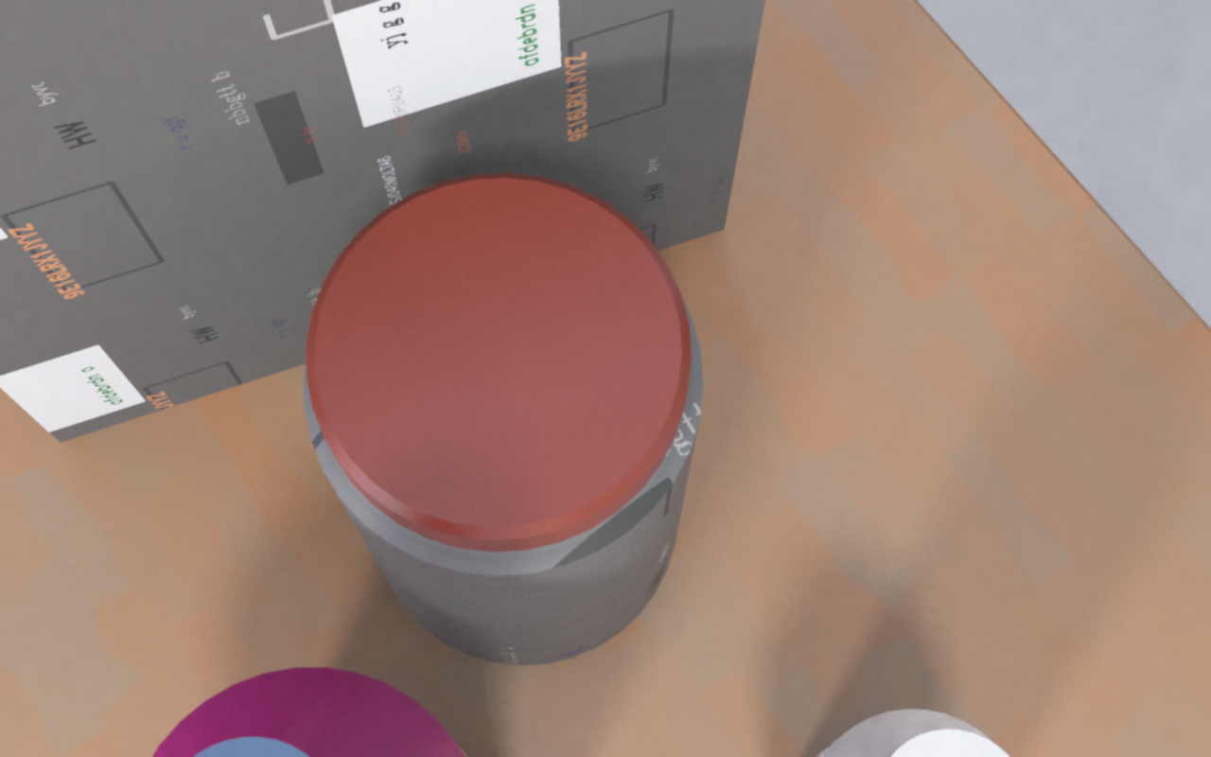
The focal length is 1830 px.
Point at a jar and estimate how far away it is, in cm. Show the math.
Location: (507, 411)
Edges: (347, 512), (688, 312)
Size in pixels = √((688 − 347)² + (512 − 312)²) = 395 px
True size ≈ 7.8 cm
Distance from the camera = focal length × true size ÷ size in pixels = 1830 × 7.8 ÷ 395 = 36.1 cm
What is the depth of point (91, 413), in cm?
48.5
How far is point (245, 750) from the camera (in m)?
0.29
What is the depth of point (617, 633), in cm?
47.6
